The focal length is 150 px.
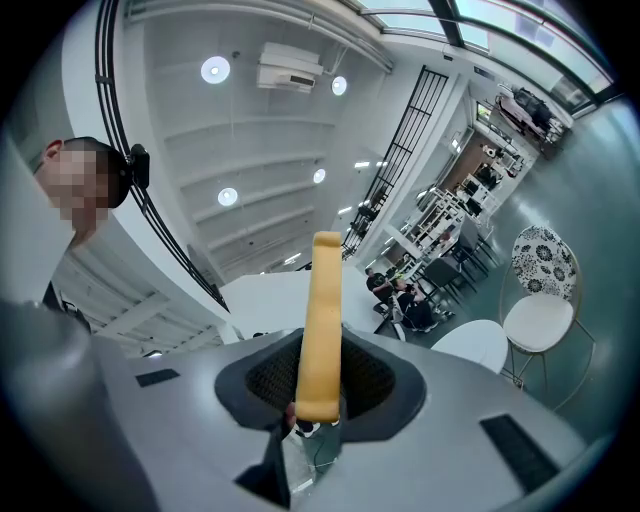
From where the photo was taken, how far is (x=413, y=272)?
9.499 feet

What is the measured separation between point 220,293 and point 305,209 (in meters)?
5.324

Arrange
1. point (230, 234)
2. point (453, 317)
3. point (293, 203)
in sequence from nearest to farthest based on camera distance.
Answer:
point (453, 317) → point (230, 234) → point (293, 203)

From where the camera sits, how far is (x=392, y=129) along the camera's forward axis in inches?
146.31

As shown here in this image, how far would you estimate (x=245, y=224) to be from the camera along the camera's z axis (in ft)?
18.658

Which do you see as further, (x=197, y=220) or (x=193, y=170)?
(x=197, y=220)

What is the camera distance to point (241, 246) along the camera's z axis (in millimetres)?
6154

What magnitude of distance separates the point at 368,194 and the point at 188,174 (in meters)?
5.990

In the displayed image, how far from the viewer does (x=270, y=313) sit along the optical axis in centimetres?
347.5

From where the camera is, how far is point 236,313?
3.277 metres

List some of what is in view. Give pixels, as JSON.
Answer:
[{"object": "slice", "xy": [322, 330]}]

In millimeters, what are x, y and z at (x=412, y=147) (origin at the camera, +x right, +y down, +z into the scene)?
(2835, -3299, 3654)

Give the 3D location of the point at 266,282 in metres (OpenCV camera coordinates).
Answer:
(-1.467, 0.766, 3.930)

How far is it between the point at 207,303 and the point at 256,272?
20.744 ft

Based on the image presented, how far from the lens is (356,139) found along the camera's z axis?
4.712 metres

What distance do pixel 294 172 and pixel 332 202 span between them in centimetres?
239.5

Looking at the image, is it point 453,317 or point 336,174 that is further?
point 336,174

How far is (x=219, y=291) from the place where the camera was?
141.70 inches
